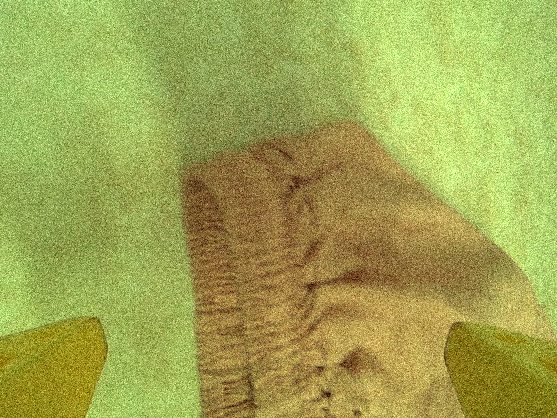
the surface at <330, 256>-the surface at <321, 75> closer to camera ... the surface at <330, 256>
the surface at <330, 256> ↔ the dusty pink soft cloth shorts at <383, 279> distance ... 4 cm
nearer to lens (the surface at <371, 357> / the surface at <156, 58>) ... the surface at <156, 58>
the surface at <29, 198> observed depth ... 12 cm
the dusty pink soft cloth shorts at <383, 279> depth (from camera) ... 18 cm
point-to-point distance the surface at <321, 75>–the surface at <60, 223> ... 15 cm
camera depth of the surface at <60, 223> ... 13 cm
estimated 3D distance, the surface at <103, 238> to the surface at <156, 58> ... 8 cm
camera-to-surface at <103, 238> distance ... 14 cm
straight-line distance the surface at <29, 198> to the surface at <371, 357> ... 17 cm
